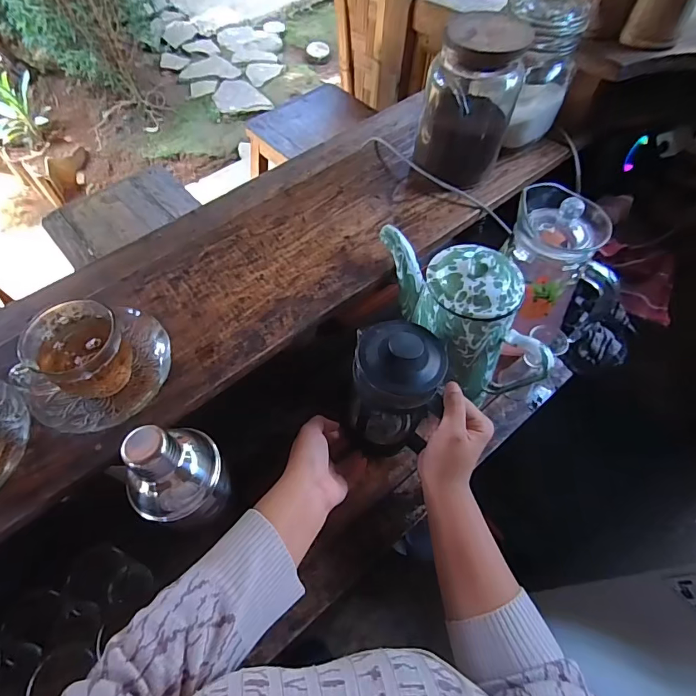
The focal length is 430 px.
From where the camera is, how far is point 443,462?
0.418 meters

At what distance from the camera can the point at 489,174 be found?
59.7 cm

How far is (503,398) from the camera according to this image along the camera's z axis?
0.583m

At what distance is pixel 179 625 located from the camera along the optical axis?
30.0 cm

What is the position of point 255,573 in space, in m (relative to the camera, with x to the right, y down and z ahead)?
(-0.075, 0.184, 0.337)

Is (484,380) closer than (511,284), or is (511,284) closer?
(511,284)

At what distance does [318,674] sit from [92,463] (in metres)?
0.260

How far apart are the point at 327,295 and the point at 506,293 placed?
0.606 feet

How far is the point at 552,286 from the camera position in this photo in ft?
1.668

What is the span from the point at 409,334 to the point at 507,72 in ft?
1.054

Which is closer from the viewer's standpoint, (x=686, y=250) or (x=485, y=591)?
(x=485, y=591)

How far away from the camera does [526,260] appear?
50.5cm

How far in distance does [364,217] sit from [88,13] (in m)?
2.307

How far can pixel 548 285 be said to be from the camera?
1.669ft

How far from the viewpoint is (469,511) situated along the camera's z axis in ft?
1.364

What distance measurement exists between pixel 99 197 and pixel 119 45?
5.796 feet

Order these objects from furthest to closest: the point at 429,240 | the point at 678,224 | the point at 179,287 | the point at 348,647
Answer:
the point at 348,647, the point at 678,224, the point at 429,240, the point at 179,287

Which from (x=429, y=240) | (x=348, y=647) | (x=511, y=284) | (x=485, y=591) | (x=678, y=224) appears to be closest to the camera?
(x=485, y=591)

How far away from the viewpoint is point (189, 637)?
295mm

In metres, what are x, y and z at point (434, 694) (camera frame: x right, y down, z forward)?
(0.053, 0.214, 0.261)

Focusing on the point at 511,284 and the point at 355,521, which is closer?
the point at 511,284

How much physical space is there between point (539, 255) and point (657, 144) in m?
0.451

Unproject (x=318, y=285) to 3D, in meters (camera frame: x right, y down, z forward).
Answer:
(-0.035, -0.072, 0.493)
